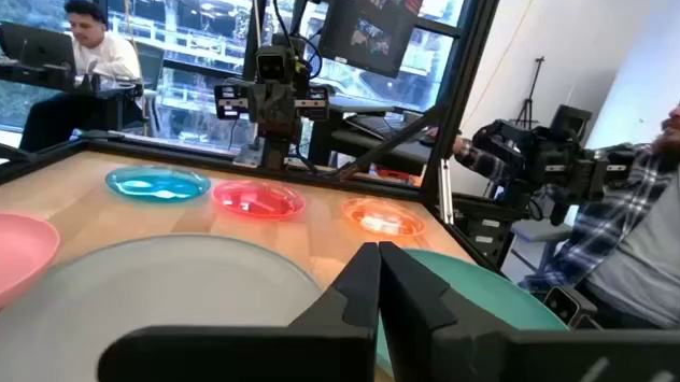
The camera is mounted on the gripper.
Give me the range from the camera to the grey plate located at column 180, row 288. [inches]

~14.2in

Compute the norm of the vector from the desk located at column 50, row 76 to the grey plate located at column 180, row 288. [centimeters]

~191.6cm

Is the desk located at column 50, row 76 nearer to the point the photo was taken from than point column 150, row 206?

no

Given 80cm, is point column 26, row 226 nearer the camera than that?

yes

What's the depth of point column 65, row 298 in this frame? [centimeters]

~31.6cm

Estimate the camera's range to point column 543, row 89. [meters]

~3.522m

